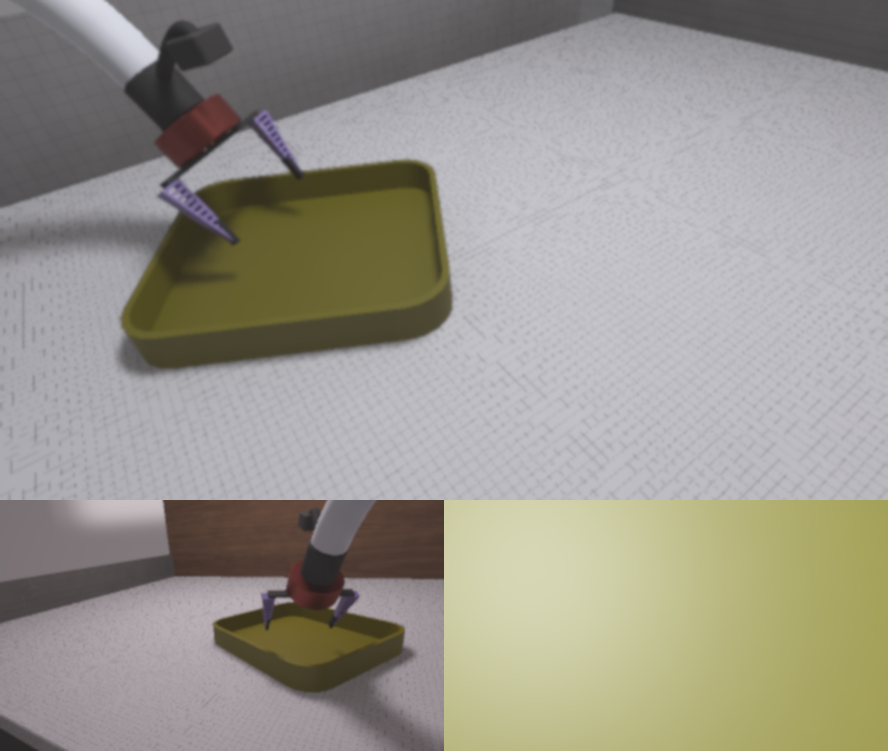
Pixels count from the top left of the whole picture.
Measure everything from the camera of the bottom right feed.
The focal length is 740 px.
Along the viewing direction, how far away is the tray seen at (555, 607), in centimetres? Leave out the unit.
20.9
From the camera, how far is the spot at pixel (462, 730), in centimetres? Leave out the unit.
20.0
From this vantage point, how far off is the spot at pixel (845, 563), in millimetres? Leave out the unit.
218
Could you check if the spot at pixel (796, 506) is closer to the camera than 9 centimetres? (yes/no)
no
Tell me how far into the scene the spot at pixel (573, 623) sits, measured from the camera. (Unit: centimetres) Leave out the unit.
20.8
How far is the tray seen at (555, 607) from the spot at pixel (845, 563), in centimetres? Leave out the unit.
8.3
